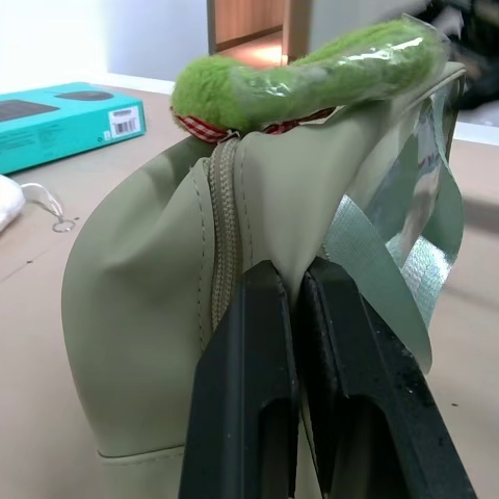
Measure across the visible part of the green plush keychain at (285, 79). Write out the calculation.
Real span ≈ 8.1 cm
Edge pixels: (172, 108), (443, 41)
Span in the image = √((443 − 172)² + (108 − 41)²) = 279 px
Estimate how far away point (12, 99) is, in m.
0.51
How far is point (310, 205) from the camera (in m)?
0.09
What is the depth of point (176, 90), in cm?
11.6
